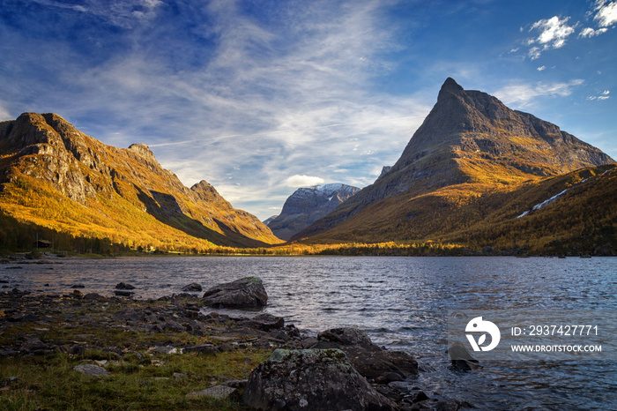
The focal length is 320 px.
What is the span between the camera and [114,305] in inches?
1158

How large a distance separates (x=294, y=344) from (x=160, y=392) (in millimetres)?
10648

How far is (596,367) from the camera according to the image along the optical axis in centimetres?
1512

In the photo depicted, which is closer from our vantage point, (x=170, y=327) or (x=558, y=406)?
(x=558, y=406)

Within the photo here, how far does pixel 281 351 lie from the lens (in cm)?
1024

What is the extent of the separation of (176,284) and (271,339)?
42234mm

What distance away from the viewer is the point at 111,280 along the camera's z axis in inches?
2285

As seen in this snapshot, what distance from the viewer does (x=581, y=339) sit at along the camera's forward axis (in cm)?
1961

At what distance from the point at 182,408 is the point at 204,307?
26995 mm

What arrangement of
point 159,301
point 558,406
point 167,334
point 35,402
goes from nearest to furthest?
1. point 35,402
2. point 558,406
3. point 167,334
4. point 159,301

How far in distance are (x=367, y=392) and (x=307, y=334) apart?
13.0m

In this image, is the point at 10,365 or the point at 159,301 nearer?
the point at 10,365

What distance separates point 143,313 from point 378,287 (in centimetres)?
3623

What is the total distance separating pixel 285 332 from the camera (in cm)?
2191

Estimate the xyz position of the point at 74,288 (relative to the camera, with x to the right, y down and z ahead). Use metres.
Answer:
(-31.54, 11.23, 42.50)

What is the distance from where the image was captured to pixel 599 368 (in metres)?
15.0

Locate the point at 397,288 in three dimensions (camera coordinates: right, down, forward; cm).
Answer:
(1413, 1316, 4981)

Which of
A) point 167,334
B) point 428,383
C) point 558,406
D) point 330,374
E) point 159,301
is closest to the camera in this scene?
point 330,374

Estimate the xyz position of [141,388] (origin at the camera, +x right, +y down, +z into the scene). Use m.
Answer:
(-4.93, 5.40, 9.30)

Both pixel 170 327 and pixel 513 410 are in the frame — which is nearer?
pixel 513 410

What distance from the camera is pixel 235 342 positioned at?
18.5 metres

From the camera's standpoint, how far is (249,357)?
15.2m

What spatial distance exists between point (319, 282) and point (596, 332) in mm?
44866
